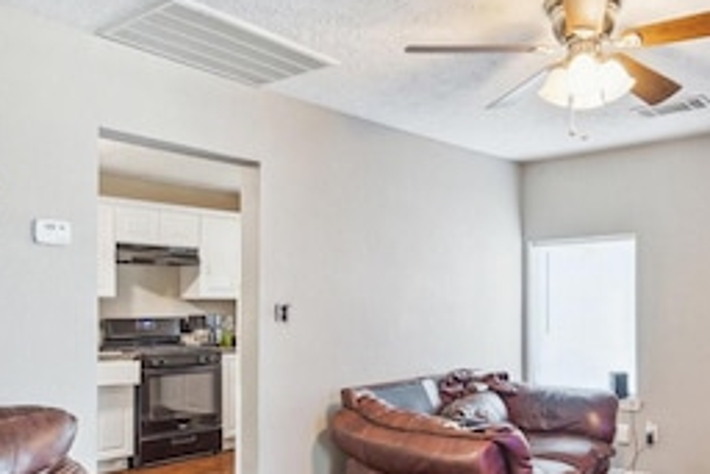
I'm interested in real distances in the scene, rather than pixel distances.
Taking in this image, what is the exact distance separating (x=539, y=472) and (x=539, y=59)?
207 centimetres

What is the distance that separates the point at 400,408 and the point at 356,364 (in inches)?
17.2

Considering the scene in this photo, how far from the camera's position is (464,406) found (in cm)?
401

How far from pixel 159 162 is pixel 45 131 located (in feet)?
7.70

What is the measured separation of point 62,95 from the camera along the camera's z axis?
309 cm

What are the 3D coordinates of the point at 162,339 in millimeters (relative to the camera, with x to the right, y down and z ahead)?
(-1669, 967, 6235)

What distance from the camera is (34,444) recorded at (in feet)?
7.88

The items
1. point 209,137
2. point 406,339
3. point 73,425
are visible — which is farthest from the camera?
point 406,339

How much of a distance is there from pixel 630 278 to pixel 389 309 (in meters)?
1.91

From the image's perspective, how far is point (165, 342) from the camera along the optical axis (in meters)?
6.25

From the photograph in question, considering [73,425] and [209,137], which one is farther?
[209,137]

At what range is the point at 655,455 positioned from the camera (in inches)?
177

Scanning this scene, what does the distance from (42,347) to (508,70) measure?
2483 millimetres

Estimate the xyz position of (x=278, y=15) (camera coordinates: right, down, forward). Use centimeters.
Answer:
(-28, -88, 294)

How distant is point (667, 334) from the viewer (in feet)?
14.9

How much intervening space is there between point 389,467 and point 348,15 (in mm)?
2169

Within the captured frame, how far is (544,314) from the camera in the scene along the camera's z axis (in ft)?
17.8

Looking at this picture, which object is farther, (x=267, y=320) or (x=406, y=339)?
(x=406, y=339)

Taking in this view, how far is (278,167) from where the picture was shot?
3.85 m

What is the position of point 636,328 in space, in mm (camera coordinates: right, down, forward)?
(2085, 687, 4705)

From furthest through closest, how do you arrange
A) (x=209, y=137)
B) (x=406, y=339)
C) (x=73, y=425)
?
(x=406, y=339) → (x=209, y=137) → (x=73, y=425)

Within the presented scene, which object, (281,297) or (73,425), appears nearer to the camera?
(73,425)

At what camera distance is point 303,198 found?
3.96m
